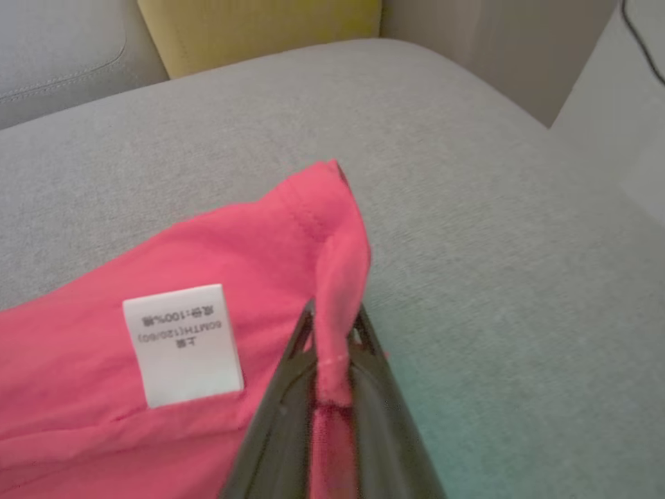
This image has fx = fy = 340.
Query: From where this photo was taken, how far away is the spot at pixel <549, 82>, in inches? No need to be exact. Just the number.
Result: 19
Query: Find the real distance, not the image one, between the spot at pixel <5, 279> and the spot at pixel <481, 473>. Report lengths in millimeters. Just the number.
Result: 278
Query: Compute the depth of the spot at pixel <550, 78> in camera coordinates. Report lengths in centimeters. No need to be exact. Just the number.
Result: 47
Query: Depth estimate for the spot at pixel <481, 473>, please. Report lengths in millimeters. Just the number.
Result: 150
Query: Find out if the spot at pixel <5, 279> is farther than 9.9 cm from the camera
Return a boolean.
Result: true
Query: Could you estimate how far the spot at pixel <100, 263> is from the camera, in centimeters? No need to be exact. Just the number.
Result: 20
